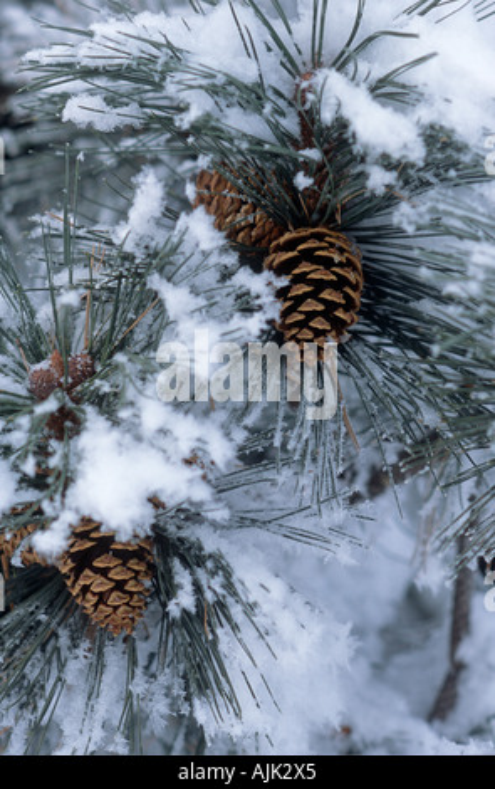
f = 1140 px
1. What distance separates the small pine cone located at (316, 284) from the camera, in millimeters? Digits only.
705
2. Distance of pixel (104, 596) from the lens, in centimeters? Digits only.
72.4
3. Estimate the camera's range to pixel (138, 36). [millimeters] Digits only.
700
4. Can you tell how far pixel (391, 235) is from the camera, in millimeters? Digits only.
748
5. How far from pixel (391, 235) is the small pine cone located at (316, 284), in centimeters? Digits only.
7.7
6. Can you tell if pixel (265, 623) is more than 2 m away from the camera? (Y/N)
N.
